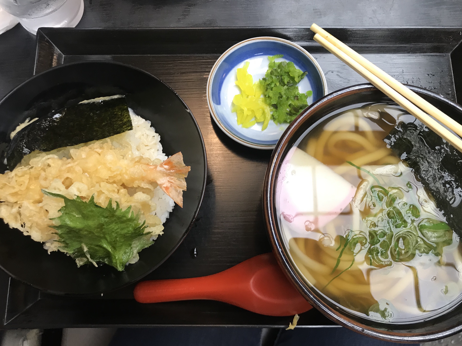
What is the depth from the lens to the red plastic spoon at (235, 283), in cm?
27.5
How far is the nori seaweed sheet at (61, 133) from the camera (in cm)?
29.0
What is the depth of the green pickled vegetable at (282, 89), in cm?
33.1
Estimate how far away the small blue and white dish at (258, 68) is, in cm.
33.3
